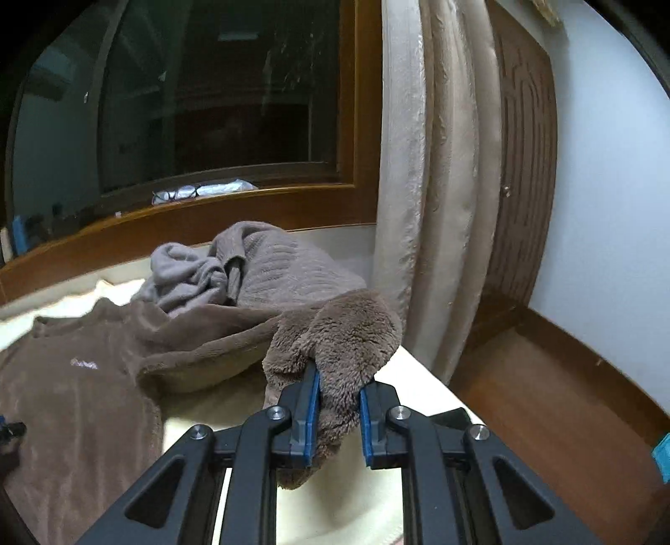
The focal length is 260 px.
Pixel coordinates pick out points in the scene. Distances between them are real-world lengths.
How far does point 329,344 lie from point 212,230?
0.54 meters

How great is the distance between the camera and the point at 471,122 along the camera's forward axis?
1.652 ft

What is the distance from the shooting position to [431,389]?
23.6cm

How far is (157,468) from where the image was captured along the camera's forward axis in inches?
1.62

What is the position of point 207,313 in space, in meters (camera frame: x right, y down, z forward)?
(-0.122, 0.022, 0.218)

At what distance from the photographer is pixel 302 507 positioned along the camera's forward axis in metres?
0.13

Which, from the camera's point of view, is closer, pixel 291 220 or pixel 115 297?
pixel 115 297

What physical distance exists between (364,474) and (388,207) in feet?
1.94

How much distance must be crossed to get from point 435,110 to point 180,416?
0.79m

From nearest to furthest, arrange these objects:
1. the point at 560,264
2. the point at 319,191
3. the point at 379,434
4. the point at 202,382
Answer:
the point at 379,434 < the point at 202,382 < the point at 319,191 < the point at 560,264

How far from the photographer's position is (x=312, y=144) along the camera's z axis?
63.5cm

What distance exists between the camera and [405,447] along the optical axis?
0.06 metres

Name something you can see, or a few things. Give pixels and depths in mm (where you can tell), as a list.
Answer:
- pale wall (606, 188)
- brown wooden door (523, 167)
- dark window (218, 105)
- beige curtain (440, 188): 602 mm
- cream blanket (356, 499): 142 mm
- fleece (75, 402)

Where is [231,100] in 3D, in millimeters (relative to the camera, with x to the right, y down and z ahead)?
(-274, -485, 493)

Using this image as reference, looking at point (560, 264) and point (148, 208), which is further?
point (560, 264)

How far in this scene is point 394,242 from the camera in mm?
637

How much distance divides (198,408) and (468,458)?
24.1 centimetres

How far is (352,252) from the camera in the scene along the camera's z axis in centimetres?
69.7
